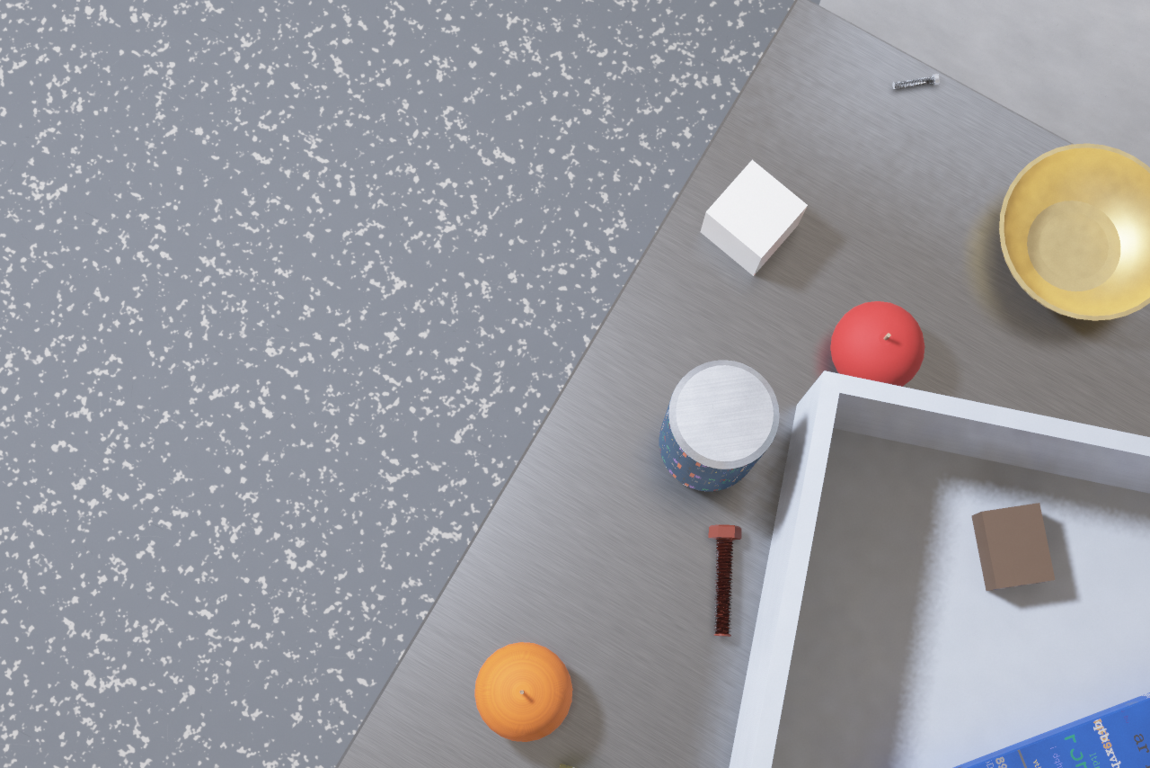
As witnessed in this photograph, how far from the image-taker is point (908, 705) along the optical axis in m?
1.034

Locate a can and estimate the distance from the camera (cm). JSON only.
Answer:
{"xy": [718, 424], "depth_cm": 94.7}

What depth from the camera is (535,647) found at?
100.4cm

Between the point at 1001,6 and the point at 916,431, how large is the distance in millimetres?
452

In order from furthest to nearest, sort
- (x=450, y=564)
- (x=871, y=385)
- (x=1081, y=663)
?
(x=450, y=564), (x=1081, y=663), (x=871, y=385)

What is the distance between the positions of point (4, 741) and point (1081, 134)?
124.6cm

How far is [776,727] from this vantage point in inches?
36.11

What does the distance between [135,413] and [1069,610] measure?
1.086m

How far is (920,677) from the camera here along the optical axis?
1037 millimetres

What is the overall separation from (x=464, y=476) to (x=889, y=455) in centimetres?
76.2

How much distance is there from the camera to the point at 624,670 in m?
1.041

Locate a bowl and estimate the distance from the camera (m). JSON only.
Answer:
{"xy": [1081, 231], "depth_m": 1.091}

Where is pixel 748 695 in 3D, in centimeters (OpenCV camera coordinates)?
(10.9, 19.5, 100.1)

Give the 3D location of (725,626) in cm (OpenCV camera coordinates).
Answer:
(9.8, 15.7, 103.4)

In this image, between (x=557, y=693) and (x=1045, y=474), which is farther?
(x=1045, y=474)

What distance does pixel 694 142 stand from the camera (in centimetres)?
181.8

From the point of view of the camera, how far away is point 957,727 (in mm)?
1031

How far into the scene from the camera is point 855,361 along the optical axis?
1030 mm

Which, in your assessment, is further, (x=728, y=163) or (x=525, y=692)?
(x=728, y=163)
